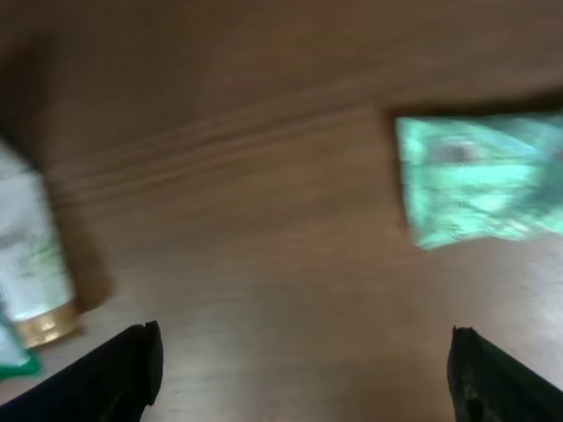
**Tell me the distance from the camera to the point at <48, 288>.**
12.8 inches.

**What's the distance to the point at <544, 365> from the camera position?**
10.5 inches.

**Which is closer to where the photo was taken from, the point at <48, 154> or the point at <473, 35>?**
The point at <473, 35>.

**The point at <115, 175> — depth?**
12.4 inches.

**Along the viewing direction, how far away is the point at <205, 396>?**
14.1 inches.

**What's the depth of the point at <314, 94> in this frame?**
10.1 inches.

**The point at <205, 396> to the point at <115, 175>, how far?**
8.6 inches.

